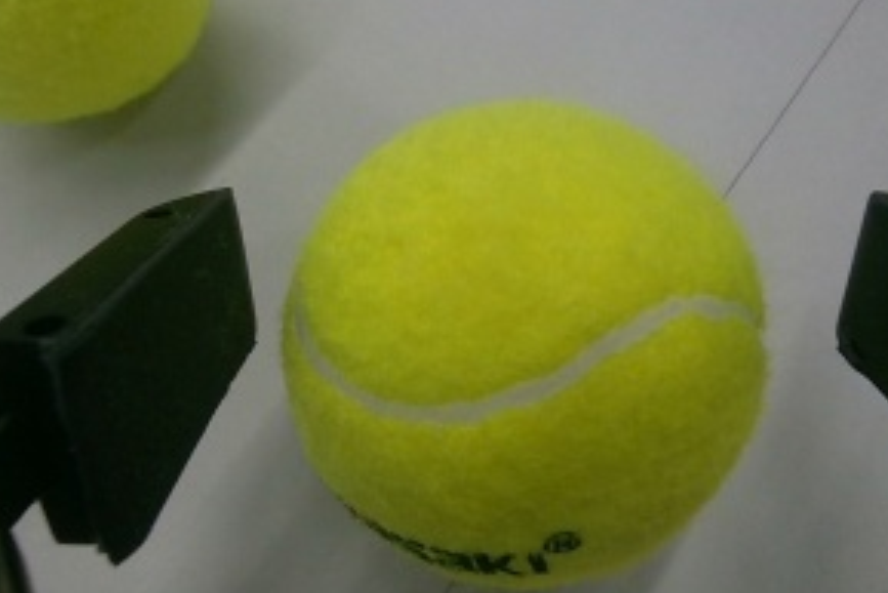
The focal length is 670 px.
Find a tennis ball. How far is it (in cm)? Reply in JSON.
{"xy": [523, 351], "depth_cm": 6.6}
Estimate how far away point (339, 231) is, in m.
0.076
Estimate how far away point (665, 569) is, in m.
0.118
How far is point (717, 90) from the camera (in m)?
0.150
